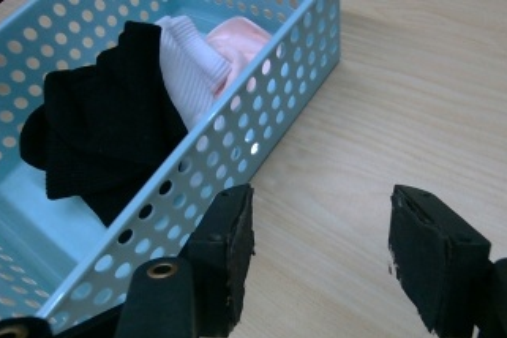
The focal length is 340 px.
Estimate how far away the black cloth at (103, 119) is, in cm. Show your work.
True span ≈ 12.8 cm
Endpoints: (46, 187), (159, 55)
Span in the image = √((159 - 46)² + (187 - 55)²) = 174 px
Distance = focal length × true span / span in the image = 340 × 12.8 / 174 = 25.0 cm
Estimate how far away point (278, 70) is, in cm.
20.9
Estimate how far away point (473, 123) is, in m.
0.239
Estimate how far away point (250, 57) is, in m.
0.287
